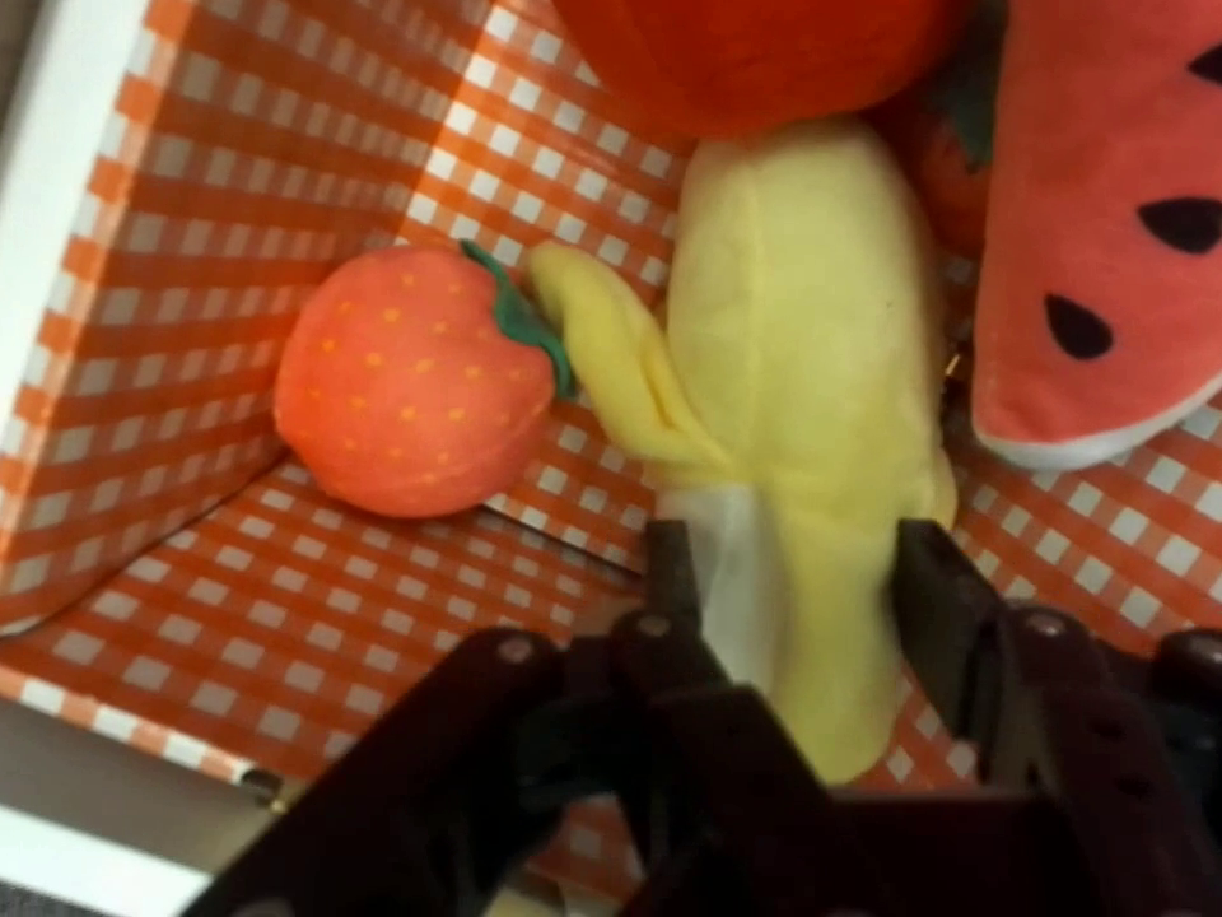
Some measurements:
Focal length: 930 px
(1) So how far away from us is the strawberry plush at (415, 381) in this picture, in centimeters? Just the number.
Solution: 17.0
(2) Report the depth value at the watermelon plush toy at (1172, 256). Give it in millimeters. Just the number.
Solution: 132
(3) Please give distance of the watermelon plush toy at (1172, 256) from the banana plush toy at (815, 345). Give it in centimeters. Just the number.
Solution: 5.6
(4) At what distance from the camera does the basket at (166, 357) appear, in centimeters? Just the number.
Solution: 13.8
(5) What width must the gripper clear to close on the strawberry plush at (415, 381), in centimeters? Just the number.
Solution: 5.4
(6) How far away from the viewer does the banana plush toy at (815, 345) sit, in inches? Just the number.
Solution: 6.5
